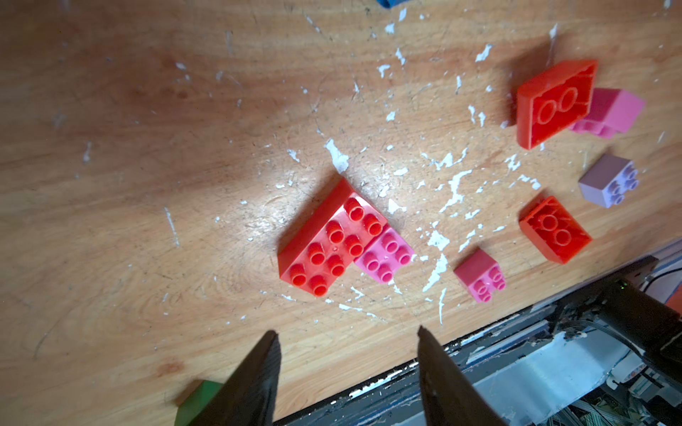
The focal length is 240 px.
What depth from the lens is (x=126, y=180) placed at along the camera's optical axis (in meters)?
0.107

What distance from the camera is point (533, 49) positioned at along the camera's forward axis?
0.477 ft

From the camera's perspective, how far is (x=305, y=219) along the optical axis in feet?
0.476

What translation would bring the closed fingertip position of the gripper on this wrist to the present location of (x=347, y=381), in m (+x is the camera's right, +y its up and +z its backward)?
(0.003, -0.112, -0.142)

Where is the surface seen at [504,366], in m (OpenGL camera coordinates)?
(0.242, -0.227, -0.362)

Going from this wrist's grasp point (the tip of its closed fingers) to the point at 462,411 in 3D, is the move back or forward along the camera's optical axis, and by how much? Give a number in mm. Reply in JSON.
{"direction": "back", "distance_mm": 36}

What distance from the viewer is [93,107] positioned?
0.307 feet

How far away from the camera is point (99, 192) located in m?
0.106

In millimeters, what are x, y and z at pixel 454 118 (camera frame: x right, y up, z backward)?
(68, 51, -148)

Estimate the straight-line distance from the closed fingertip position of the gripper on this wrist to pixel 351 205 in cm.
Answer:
6.0

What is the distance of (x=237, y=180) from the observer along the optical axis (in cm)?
12.3

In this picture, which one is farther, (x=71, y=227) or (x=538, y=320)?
(x=538, y=320)

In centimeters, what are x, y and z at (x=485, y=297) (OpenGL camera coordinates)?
(12.1, -7.4, -20.6)

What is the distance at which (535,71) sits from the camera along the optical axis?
0.501 feet

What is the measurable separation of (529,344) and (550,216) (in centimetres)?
25.5

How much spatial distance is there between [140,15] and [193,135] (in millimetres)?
41

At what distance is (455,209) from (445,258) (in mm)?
45

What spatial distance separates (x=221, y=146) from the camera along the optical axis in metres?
0.114

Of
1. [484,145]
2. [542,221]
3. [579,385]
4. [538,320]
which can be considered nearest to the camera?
[484,145]

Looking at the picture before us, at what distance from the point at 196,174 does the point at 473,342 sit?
1.123 feet

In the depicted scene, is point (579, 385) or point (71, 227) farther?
point (579, 385)

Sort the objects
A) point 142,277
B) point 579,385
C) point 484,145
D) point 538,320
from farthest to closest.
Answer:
point 579,385 > point 538,320 > point 484,145 > point 142,277

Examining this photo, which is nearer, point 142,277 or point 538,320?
point 142,277

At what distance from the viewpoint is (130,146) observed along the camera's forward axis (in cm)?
10.3

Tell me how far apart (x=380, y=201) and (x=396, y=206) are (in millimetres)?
14

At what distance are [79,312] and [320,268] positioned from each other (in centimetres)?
12.8

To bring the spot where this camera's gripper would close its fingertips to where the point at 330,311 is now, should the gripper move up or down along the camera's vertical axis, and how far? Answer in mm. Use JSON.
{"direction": "down", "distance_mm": 27}
